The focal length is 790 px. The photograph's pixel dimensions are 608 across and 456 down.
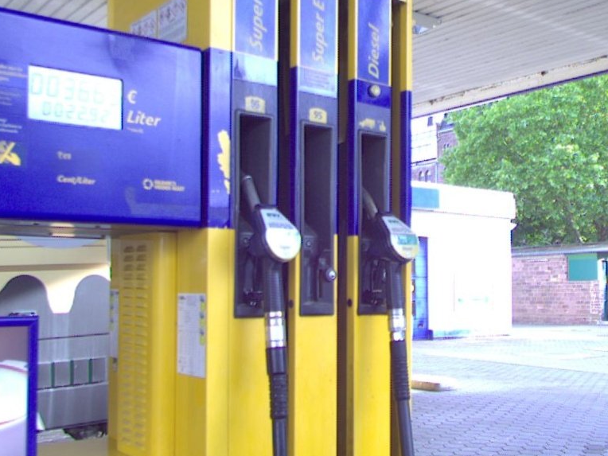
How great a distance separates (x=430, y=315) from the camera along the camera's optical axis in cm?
2325

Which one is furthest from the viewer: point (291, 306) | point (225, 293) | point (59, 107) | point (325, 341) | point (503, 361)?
point (225, 293)

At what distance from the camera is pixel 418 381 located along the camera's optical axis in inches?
444

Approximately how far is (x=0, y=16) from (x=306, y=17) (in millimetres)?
767

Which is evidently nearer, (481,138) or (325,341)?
(325,341)

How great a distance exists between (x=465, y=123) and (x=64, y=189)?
41428 mm

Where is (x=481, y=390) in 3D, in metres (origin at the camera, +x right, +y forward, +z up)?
(2.47, 10.71, -2.16)

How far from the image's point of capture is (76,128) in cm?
153

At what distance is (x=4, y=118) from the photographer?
4.70ft

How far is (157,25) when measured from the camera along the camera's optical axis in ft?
4.61

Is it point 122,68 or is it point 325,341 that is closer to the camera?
point 122,68

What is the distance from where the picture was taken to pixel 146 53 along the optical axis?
1624 millimetres

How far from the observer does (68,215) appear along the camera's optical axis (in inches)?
58.3

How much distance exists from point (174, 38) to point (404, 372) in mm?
12687

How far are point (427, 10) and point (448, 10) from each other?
0.09 meters

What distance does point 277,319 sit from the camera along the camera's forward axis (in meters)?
20.0

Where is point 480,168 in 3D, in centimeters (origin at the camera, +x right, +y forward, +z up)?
(896, 3951, 290)

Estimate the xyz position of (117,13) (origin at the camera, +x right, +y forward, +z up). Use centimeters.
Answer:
(-32, 139, 35)

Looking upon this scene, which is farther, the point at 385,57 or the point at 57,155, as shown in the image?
the point at 385,57

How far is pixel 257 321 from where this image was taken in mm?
20685

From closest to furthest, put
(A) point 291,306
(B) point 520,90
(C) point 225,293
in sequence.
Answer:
(B) point 520,90 < (A) point 291,306 < (C) point 225,293

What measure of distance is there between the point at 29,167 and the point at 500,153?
129ft

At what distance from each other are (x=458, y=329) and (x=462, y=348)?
394 centimetres
